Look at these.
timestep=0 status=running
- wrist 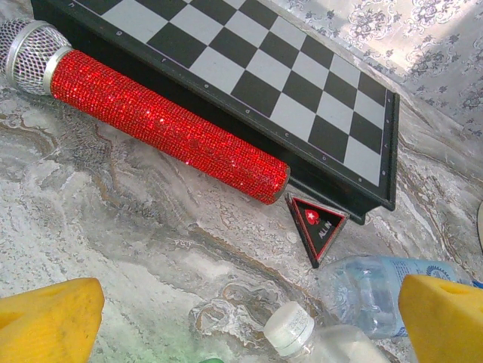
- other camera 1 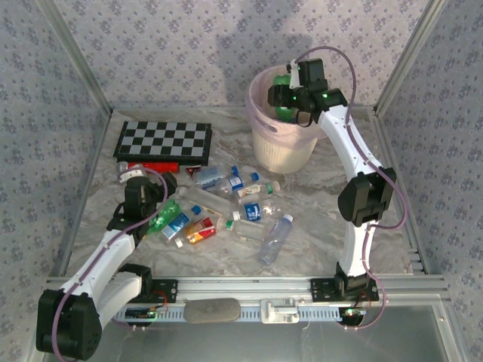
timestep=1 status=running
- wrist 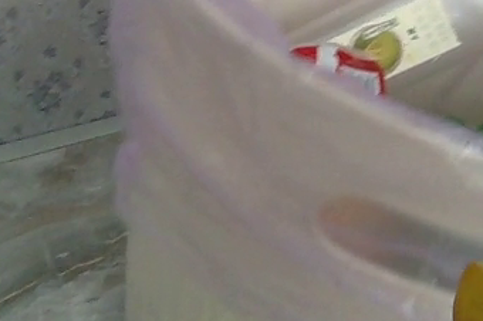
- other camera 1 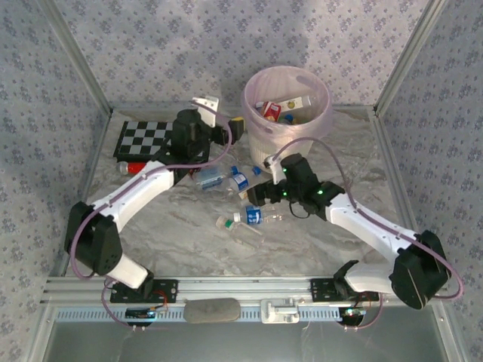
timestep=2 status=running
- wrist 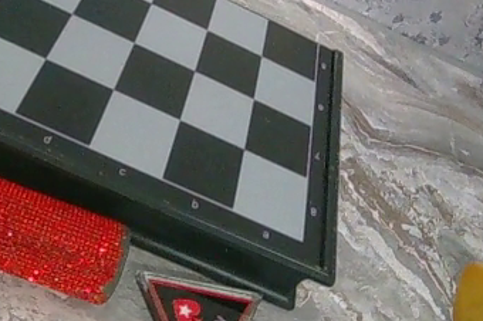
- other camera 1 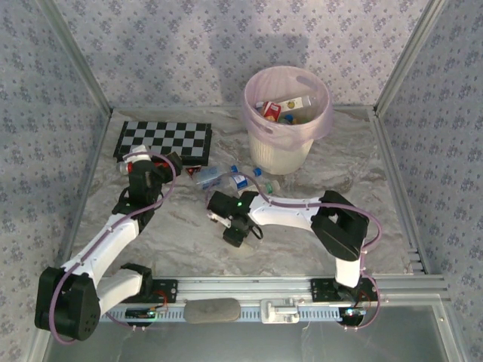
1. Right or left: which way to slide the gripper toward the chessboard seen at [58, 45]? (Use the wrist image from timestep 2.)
left
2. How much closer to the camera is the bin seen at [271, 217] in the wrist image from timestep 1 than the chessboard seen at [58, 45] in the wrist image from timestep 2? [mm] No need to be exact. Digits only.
131
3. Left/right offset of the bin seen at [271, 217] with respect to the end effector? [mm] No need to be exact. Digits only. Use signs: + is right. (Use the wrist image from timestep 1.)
32
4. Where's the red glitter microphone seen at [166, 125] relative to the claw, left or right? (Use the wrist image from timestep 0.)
left
